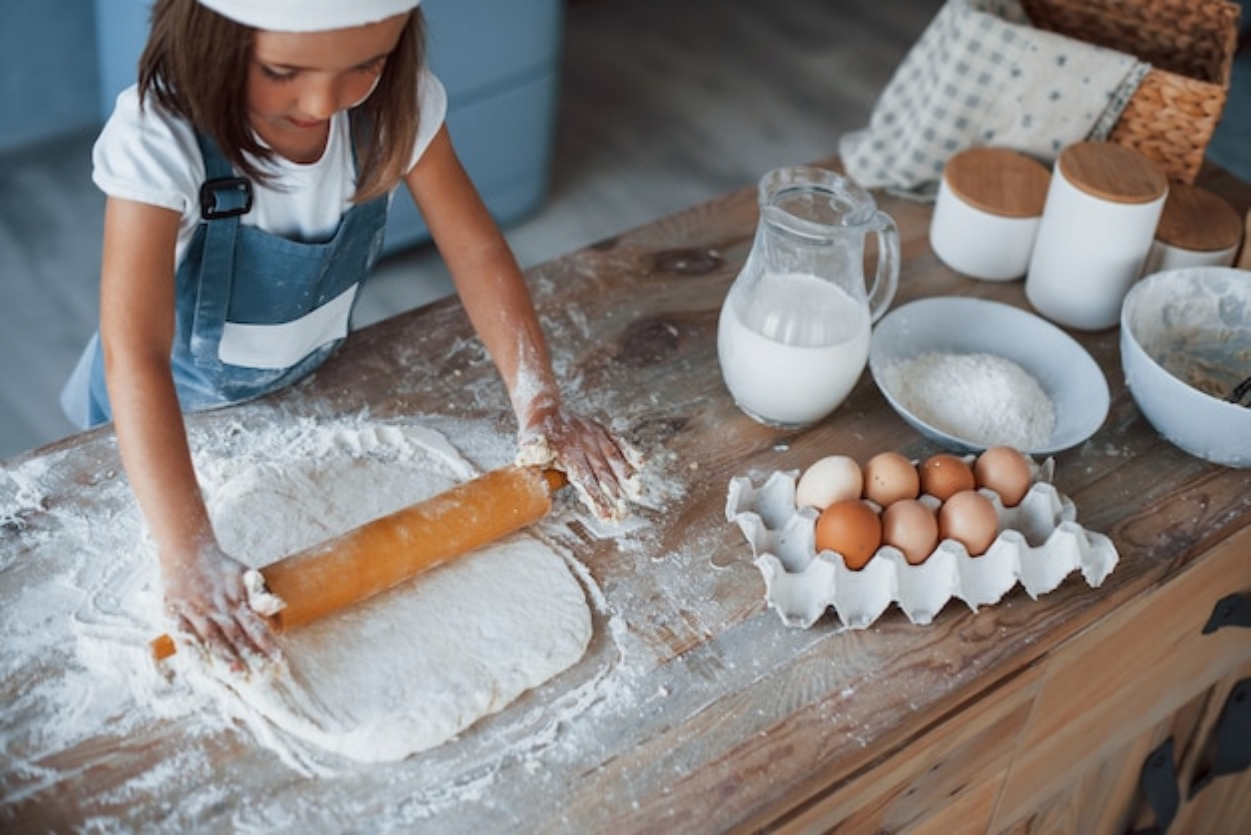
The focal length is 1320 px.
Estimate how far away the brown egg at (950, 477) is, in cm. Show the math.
Opposite edges: (920, 477), (975, 478)
Physical span ≈ 4.8 cm
Span in pixels = √((975 − 920)² + (478 − 477)²) = 55 px
Depth = focal length × physical span ÷ span in pixels = 1320 × 4.8 ÷ 55 = 115.2 cm
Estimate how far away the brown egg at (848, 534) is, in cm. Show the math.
Opposite edges: (852, 498), (852, 571)
Physical span ≈ 6.0 cm
Span in pixels = 571 − 498 = 73 px
Depth = focal length × physical span ÷ span in pixels = 1320 × 6.0 ÷ 73 = 108.5 cm
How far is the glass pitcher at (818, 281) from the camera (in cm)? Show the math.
Opposite edges: (845, 175), (770, 425)
Physical span ≈ 24.2 cm
Span in pixels = √((845 − 770)² + (425 − 175)²) = 261 px
Depth = focal length × physical span ÷ span in pixels = 1320 × 24.2 ÷ 261 = 122.4 cm
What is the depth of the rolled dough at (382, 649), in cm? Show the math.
Opposite edges: (200, 664), (576, 664)
Physical span ≈ 29.9 cm
Span in pixels = 576 − 200 = 376 px
Depth = focal length × physical span ÷ span in pixels = 1320 × 29.9 ÷ 376 = 105.0 cm
